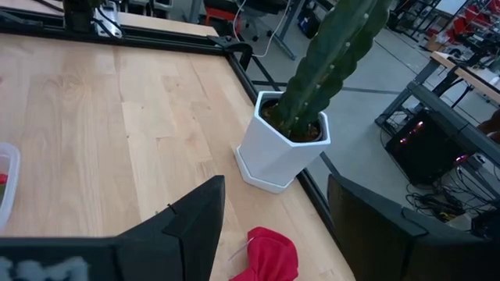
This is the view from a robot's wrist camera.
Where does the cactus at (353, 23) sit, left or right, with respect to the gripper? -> right
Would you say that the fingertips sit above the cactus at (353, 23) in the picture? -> no
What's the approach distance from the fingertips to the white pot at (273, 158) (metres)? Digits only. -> 0.267
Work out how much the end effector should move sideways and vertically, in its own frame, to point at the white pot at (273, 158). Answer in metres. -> 0.025 right, then 0.108 down
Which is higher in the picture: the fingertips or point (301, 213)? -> the fingertips
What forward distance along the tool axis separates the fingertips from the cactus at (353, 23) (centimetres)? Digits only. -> 22.9
